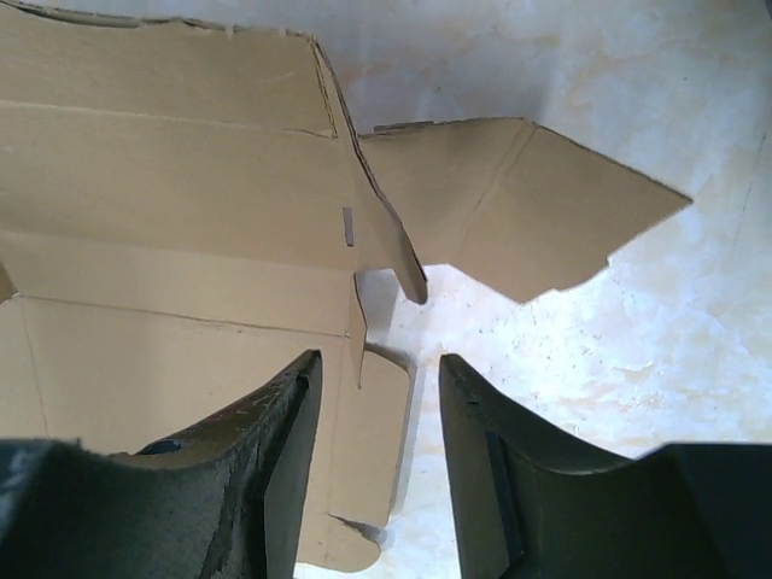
Still short of the box @ 173,253 after the jaws advance 100 mm straight ahead?
Answer:
yes
In this wrist-cam shot, is the box @ 173,253 on the left or the right side of the fingers? Answer in a sentence.
Answer:
The side of the gripper that the box @ 173,253 is on is the left.
